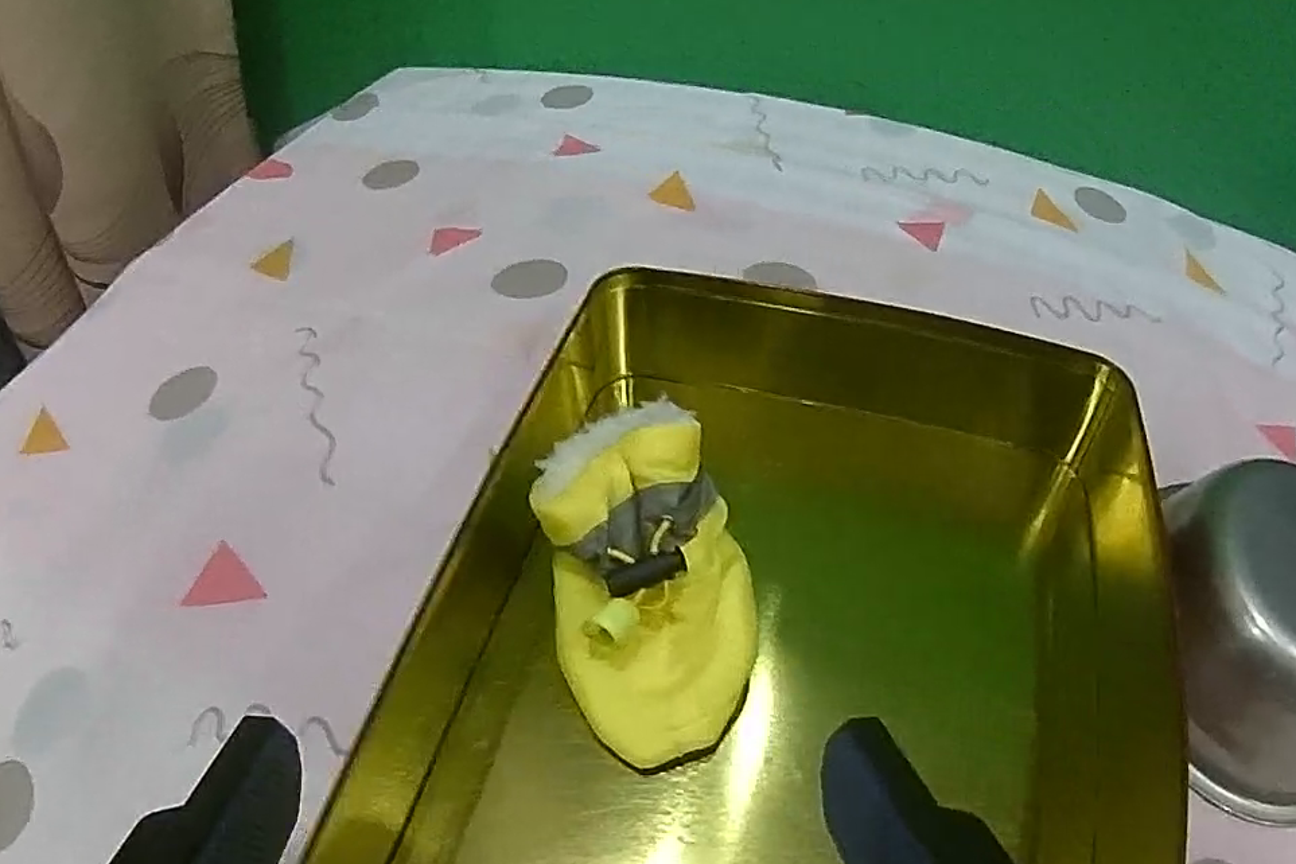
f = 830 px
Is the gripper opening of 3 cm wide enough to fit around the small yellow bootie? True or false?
False
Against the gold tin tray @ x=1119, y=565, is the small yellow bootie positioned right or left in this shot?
left
